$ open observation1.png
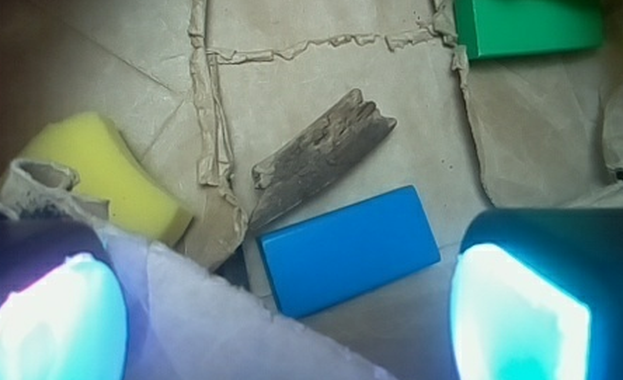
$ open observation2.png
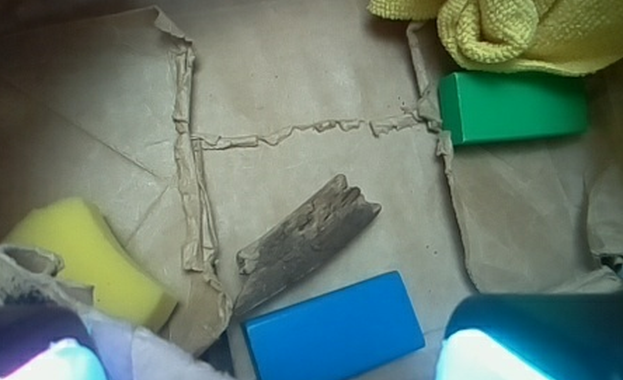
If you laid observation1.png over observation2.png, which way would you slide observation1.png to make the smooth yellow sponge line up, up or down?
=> Down.
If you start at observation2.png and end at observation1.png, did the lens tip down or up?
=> Down.
